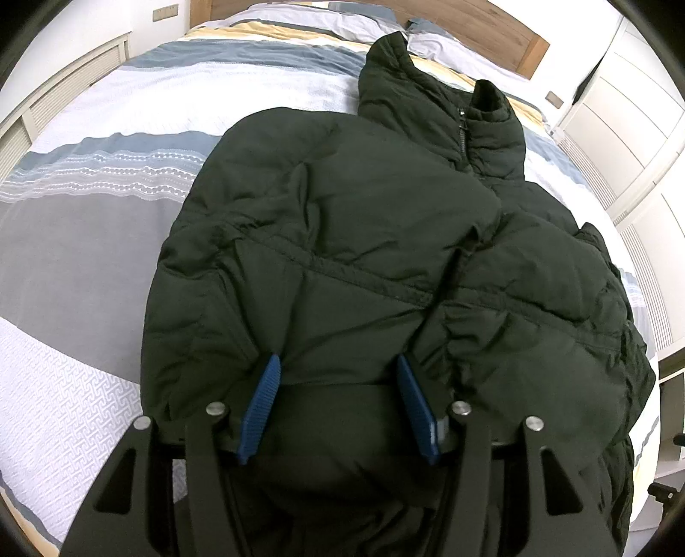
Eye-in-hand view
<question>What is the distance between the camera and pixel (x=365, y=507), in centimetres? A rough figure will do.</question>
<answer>Close to 8 cm.</answer>
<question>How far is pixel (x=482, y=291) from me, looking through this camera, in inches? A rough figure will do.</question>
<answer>The depth is 5 in.</answer>
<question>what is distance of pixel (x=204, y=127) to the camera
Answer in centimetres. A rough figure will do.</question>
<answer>Depth: 25 cm.</answer>
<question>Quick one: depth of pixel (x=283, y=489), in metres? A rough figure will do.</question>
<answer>About 0.08 m.</answer>
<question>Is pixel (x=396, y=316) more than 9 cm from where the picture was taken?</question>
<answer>Yes</answer>
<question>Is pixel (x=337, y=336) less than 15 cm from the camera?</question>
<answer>Yes</answer>
